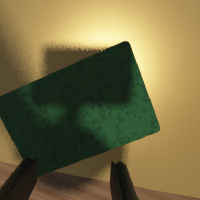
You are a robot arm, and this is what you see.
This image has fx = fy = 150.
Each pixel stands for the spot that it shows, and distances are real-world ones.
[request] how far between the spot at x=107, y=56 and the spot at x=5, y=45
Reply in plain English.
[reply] Best guess: 3 in.
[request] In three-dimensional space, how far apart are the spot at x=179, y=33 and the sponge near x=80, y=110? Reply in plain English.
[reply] That's roughly 4 in.
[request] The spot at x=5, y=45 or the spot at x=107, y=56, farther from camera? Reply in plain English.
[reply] The spot at x=5, y=45 is further away.
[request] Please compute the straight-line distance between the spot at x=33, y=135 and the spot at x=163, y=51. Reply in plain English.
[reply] Roughly 5 in in a straight line.
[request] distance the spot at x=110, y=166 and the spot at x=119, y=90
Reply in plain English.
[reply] It comes to 3 in.
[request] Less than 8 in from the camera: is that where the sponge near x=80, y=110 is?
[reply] Yes
